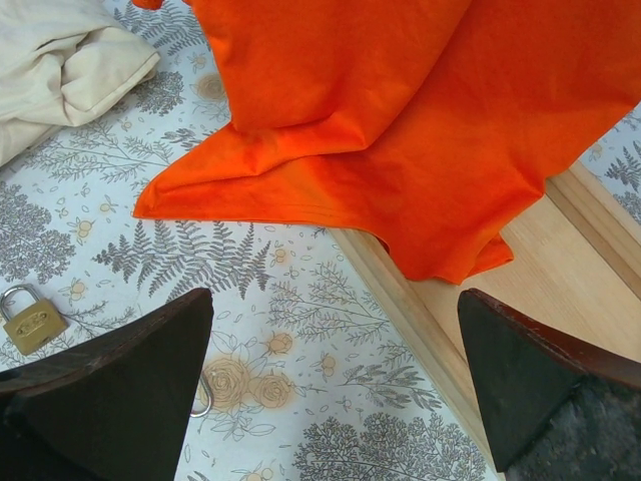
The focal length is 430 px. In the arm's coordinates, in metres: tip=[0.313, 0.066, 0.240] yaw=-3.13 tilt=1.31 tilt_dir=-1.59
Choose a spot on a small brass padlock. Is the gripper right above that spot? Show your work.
Small brass padlock: pixel (37, 325)
Going straight down, the gripper lands at: (313, 384)
Gap right in the picture ≈ -0.225 m
Gap up in the picture ≈ 0.042 m
Picture right, in the arm's axes = (cos(yaw), sin(yaw)) = (cos(-3.13), sin(-3.13)) = (-1.000, -0.012)
Picture up, in the arm's axes = (-sin(yaw), cos(yaw)) = (0.012, -1.000)
Move = gap right × picture right + gap up × picture up = -0.225 × (-1.000, -0.012) + 0.042 × (0.012, -1.000) = (0.226, -0.039) m
Target = tip + move = (0.313, 0.066) + (0.226, -0.039) = (0.539, 0.027) m
Distance to move = √(0.226² + (-0.039)²) = 0.229 m
Lined up (within 0.02 m)? 0.229 ≥ 0.02, so no
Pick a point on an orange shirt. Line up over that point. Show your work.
Orange shirt: pixel (370, 87)
Going straight down, the gripper lands at: (313, 384)
Gap right in the picture ≈ 0.040 m
Gap up in the picture ≈ 0.222 m
Picture right, in the arm's axes = (cos(yaw), sin(yaw)) = (cos(-3.13), sin(-3.13)) = (-1.000, -0.012)
Picture up, in the arm's axes = (-sin(yaw), cos(yaw)) = (0.012, -1.000)
Move = gap right × picture right + gap up × picture up = 0.040 × (-1.000, -0.012) + 0.222 × (0.012, -1.000) = (-0.037, -0.222) m
Target = tip + move = (0.313, 0.066) + (-0.037, -0.222) = (0.276, -0.156) m
Distance to move = √((-0.037)² + (-0.222)²) = 0.225 m
Lined up before the move (within 0.02 m)? 0.225 ≥ 0.02, so no
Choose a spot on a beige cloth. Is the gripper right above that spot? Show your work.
Beige cloth: pixel (25, 65)
Going straight down, the gripper lands at: (313, 384)
Gap right in the picture ≈ -0.271 m
Gap up in the picture ≈ 0.270 m
Picture right, in the arm's axes = (cos(yaw), sin(yaw)) = (cos(-3.13), sin(-3.13)) = (-1.000, -0.012)
Picture up, in the arm's axes = (-sin(yaw), cos(yaw)) = (0.012, -1.000)
Move = gap right × picture right + gap up × picture up = -0.271 × (-1.000, -0.012) + 0.270 × (0.012, -1.000) = (0.274, -0.267) m
Target = tip + move = (0.313, 0.066) + (0.274, -0.267) = (0.587, -0.201) m
Distance to move = √(0.274² + (-0.267)²) = 0.383 m
Lined up (within 0.02 m)? 0.383 ≥ 0.02, so no
